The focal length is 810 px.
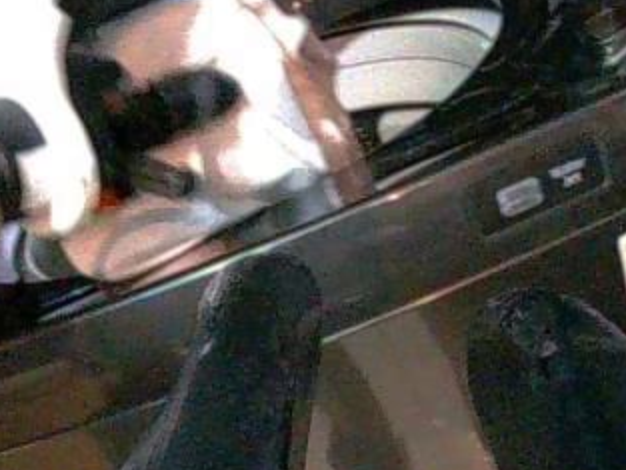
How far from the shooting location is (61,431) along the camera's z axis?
14.49 inches

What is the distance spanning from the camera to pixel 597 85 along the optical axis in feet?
1.07

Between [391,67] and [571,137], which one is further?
[391,67]

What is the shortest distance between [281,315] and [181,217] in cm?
28.7

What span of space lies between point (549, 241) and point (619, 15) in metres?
0.11

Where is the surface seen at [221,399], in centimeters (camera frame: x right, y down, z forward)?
(-0.8, 1.4, 7.0)

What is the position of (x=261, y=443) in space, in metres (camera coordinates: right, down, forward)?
(-0.004, 0.017, 0.065)

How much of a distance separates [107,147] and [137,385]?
0.344ft

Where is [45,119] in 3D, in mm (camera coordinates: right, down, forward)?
(-97, -42, 298)

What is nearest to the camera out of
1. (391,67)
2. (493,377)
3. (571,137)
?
(493,377)

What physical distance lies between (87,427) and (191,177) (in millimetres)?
122

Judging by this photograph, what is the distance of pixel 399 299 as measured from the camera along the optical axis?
337 mm

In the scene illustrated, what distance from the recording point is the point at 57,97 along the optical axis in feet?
0.97

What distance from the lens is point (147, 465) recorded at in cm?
6.5

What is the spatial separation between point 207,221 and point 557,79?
0.17 metres

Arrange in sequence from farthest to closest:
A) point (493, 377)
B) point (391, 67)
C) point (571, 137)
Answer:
point (391, 67) > point (571, 137) > point (493, 377)

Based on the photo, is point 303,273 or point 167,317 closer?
point 303,273

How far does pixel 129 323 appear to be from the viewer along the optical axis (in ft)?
1.12

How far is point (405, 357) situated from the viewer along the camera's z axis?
35.2 cm

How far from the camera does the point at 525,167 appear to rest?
1.036 feet

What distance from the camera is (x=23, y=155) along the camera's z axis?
296mm

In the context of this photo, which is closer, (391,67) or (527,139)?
(527,139)

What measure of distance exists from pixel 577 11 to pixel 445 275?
0.502 feet
